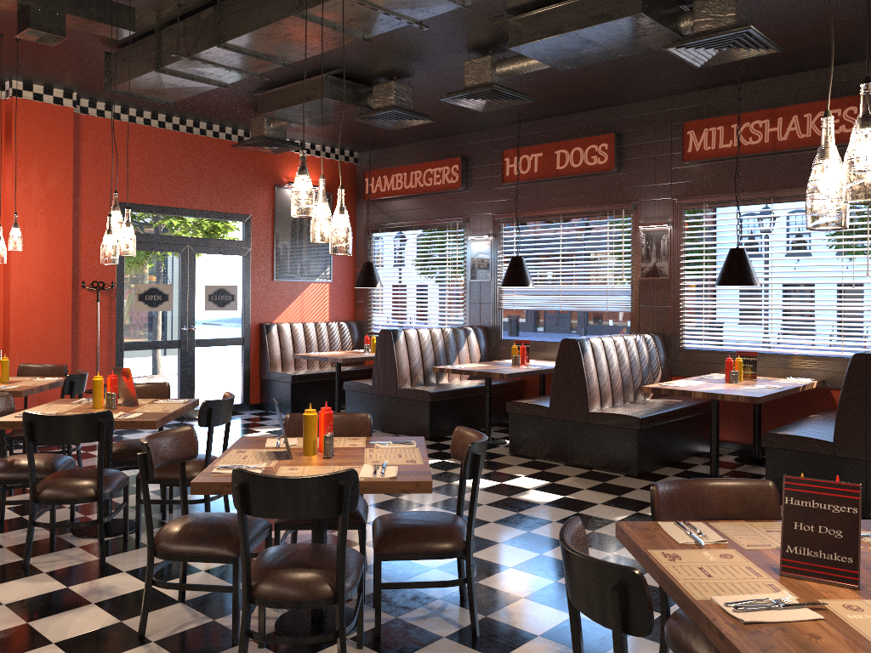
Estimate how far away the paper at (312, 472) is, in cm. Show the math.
Endpoints: (277, 471), (360, 471)
Physical size ≈ 34.6 cm
Size in the image = 360 − 277 = 83 px
Focal length ≈ 750 px
Distance = focal length × physical size ÷ size in the image = 750 × 34.6 ÷ 83 = 312.7 cm
